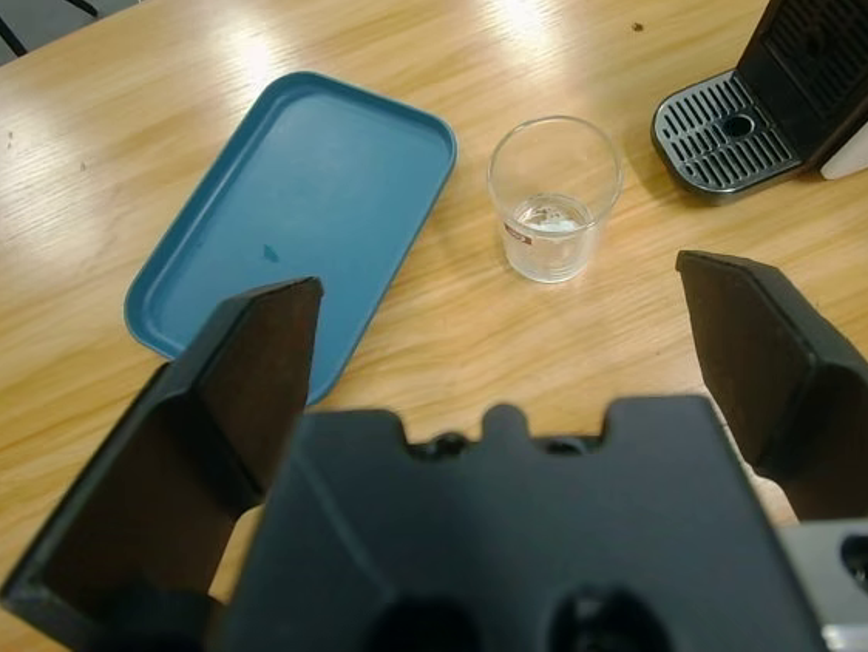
Question: Depth reading at the blue tray seen at 325,184?
A: 16 centimeters
B: 35 centimeters
Answer: B: 35 centimeters

Question: Wider than 4 centimeters? I mean the grate seen at 715,135.
A: No
B: Yes
Answer: B: Yes

Question: How far from the blue tray seen at 325,184 is the grate seen at 715,135?
A: 3 centimeters
B: 28 centimeters
C: 13 centimeters
D: 6 centimeters
Answer: B: 28 centimeters

